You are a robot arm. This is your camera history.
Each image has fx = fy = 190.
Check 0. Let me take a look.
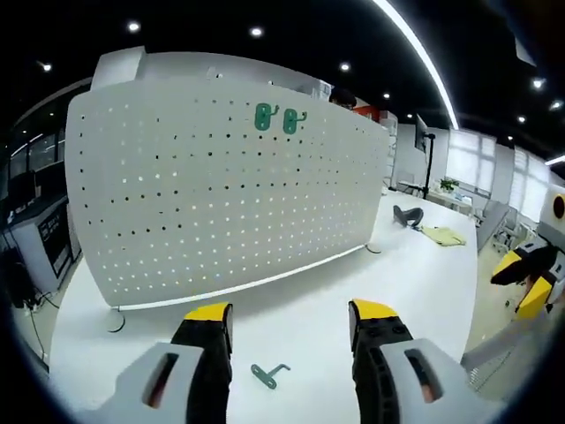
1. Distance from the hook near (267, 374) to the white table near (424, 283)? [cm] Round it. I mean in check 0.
43 cm
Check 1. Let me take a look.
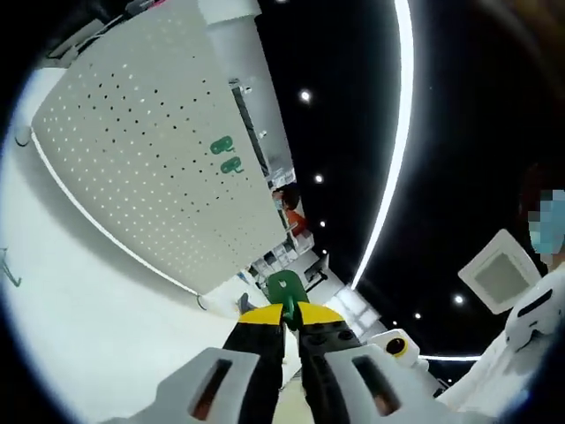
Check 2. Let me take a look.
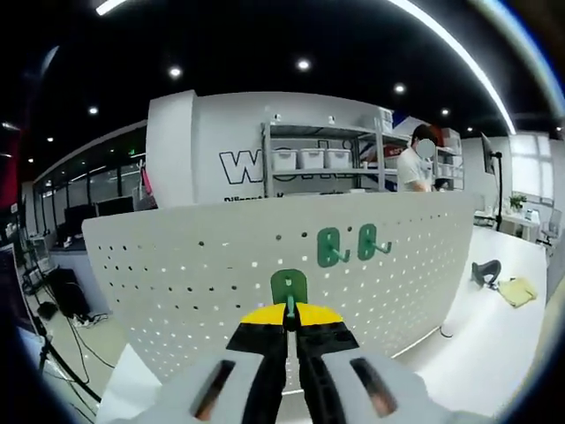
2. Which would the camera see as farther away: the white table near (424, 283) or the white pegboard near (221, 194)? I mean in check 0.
the white table
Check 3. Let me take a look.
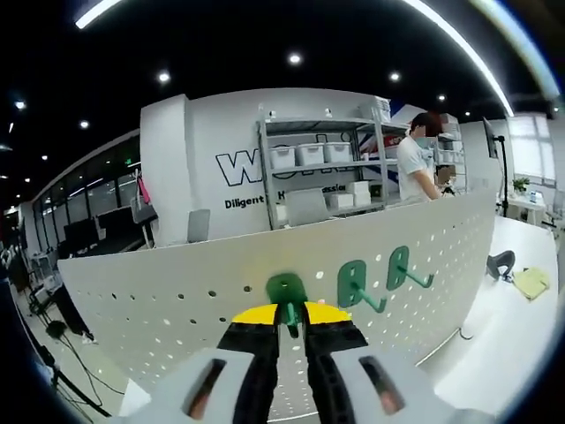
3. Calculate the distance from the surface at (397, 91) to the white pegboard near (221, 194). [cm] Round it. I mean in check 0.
479 cm
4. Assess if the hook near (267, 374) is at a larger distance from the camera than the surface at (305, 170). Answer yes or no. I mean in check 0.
no
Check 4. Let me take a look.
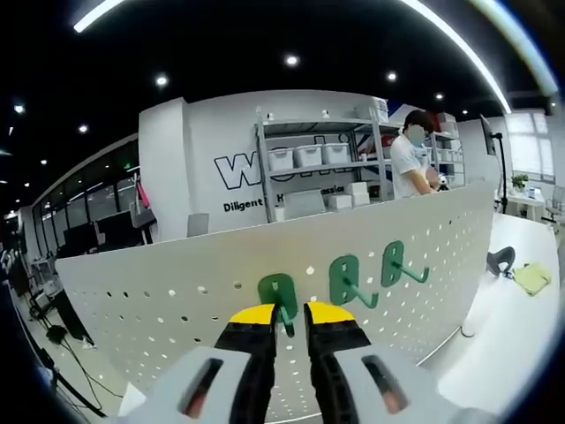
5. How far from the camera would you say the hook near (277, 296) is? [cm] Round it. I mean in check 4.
12 cm
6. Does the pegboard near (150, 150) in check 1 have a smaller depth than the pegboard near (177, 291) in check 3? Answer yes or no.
no
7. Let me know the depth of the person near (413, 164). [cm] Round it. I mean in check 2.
119 cm
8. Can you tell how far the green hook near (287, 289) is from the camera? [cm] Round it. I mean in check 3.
12 cm
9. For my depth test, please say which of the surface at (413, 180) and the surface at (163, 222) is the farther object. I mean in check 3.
the surface at (163, 222)
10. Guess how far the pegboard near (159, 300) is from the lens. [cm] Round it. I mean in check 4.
11 cm
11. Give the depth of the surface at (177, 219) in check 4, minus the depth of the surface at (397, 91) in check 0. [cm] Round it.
-96 cm
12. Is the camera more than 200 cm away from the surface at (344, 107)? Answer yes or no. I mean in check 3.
yes
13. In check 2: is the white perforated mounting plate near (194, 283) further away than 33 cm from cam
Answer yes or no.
no
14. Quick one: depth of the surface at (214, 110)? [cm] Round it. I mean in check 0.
21 cm
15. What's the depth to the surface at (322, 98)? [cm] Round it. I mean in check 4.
254 cm
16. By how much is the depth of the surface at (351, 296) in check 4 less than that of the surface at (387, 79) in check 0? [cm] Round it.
251 cm
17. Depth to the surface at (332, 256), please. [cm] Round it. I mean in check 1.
547 cm
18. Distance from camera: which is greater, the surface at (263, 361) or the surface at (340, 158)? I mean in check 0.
the surface at (340, 158)
